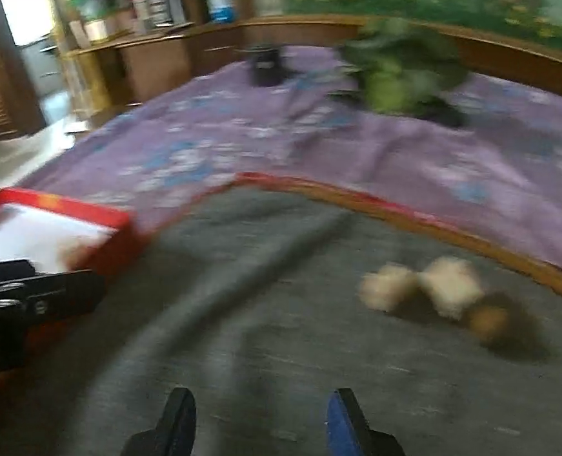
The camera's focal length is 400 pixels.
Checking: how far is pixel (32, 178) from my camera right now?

42.6 centimeters

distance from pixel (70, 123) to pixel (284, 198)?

235.6 centimeters

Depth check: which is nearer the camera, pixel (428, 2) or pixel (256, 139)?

pixel (256, 139)

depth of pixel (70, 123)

216.3 centimeters

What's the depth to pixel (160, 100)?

56.2 centimeters

